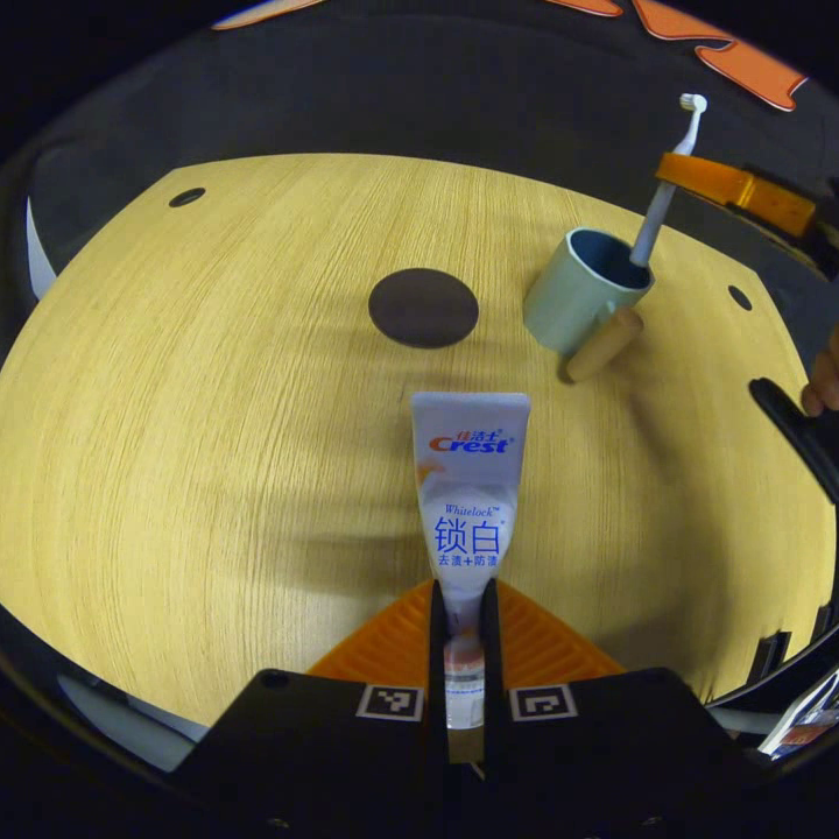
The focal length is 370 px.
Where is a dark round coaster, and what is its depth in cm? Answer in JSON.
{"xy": [423, 309], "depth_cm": 36.2}
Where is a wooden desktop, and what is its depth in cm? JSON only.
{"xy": [182, 443], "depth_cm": 26.5}
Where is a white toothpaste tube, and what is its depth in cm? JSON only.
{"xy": [467, 491], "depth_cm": 13.2}
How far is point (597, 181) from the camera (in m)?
0.488
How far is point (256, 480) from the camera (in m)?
0.269
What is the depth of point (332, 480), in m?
0.281
